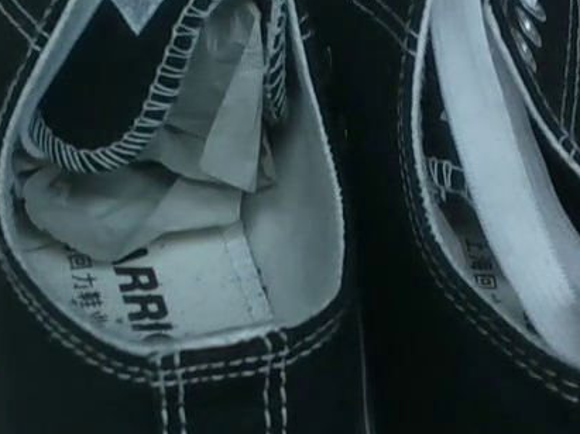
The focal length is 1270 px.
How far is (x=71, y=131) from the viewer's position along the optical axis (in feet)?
0.793

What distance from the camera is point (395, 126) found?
0.766 ft

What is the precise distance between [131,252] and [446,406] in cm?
8.3

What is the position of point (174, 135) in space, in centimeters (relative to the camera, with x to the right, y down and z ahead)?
(-2.2, -1.6, 24.2)

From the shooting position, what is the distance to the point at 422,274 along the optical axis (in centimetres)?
20.9

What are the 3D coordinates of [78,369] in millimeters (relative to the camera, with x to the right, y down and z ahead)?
(-30, 22, 177)

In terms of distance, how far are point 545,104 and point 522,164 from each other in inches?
0.52

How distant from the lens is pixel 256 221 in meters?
0.263

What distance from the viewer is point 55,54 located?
0.754 feet

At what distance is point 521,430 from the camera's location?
189 millimetres

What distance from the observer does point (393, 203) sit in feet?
0.734

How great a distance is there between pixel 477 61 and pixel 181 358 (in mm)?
103

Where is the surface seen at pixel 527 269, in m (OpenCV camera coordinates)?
(0.041, 0.009, 0.227)

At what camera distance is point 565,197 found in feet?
0.786

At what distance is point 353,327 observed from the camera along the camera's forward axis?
19.5cm
